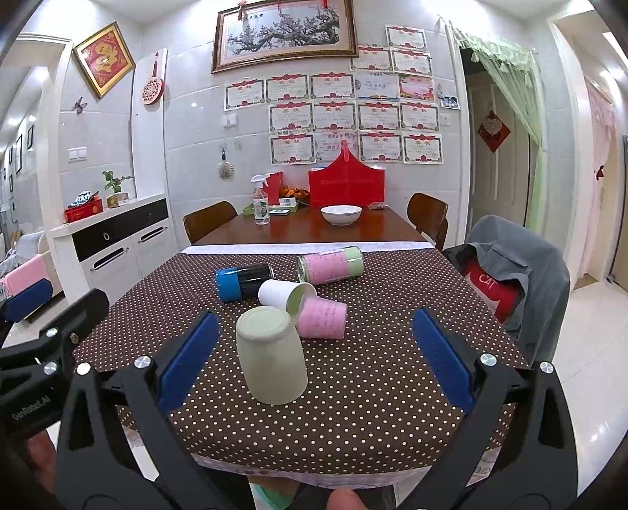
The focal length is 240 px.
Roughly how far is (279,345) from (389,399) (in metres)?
0.15

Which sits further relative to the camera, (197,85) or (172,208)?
(172,208)

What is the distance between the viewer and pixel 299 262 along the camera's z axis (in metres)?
0.49

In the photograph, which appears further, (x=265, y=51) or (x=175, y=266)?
(x=265, y=51)

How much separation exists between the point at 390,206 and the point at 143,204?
5.344 ft

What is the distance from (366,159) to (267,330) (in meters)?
1.38

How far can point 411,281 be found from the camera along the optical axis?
49.6 centimetres

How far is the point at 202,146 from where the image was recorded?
4.708 ft

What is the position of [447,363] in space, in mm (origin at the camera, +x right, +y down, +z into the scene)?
(51, 47, 75)

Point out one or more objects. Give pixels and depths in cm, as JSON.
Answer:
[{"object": "bowl", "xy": [340, 214], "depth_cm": 91.7}, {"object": "pink-green can", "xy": [330, 265], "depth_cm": 49.0}, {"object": "blue-and-black can", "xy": [243, 281], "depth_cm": 44.2}, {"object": "dotted tablecloth", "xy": [373, 388], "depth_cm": 25.3}, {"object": "pale green cup", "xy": [271, 357], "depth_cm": 21.8}, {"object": "white cup", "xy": [285, 294], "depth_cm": 37.0}]

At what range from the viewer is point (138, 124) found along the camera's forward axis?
1.35 meters

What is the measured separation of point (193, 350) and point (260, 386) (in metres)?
0.18

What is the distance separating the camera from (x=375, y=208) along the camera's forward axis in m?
1.22

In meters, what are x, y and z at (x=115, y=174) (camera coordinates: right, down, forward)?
(-1.491, -0.504, 1.293)

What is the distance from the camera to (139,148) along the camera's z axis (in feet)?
4.64

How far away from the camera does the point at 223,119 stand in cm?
137.0

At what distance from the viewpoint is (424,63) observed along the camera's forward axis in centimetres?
114.5

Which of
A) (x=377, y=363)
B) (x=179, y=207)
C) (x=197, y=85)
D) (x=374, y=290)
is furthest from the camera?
(x=179, y=207)
